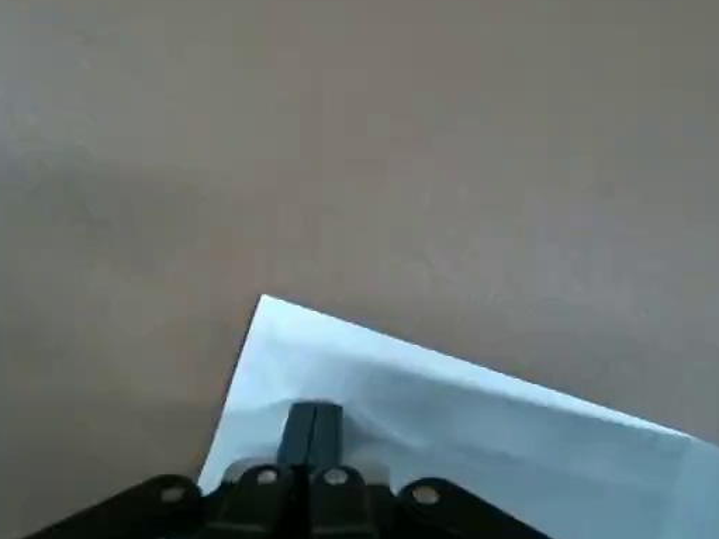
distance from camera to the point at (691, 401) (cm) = 18
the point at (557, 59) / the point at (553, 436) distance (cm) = 11
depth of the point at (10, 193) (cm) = 14
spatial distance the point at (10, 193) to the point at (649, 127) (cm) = 19
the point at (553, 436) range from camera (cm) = 17
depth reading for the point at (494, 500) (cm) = 16
